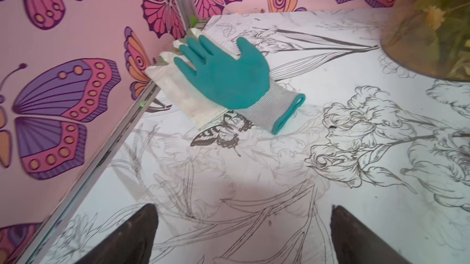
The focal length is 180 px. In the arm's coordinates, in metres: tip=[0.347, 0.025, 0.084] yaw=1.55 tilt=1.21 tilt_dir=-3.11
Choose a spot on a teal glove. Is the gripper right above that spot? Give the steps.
Teal glove: at (235, 83)
Spot straight below the gripper: (256, 241)
Gap right in the picture ≈ -0.019 m
Gap up in the picture ≈ 0.172 m
Picture right, in the arm's axes = (cos(yaw), sin(yaw)) = (cos(1.55), sin(1.55)) = (0.021, 1.000)
Picture up, in the arm's axes = (-sin(yaw), cos(yaw)) = (-1.000, 0.021)
Move = gap right · picture right + gap up · picture up = -0.019 · (0.021, 1.000) + 0.172 · (-1.000, 0.021) = (-0.172, -0.015) m
Goal = tip + move = (0.347, 0.025) + (-0.172, -0.015) = (0.175, 0.010) m
Distance to move = √((-0.172)² + (-0.015)²) = 0.173 m
Lined up (within 0.02 m)? 0.173 ≥ 0.02, so no
